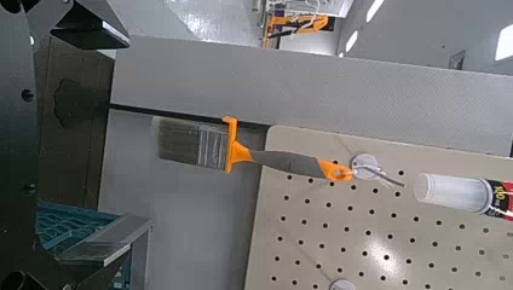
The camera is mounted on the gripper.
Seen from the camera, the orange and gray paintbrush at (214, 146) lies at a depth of 30.2 cm.
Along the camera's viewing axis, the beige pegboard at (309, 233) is 35.9 cm out.
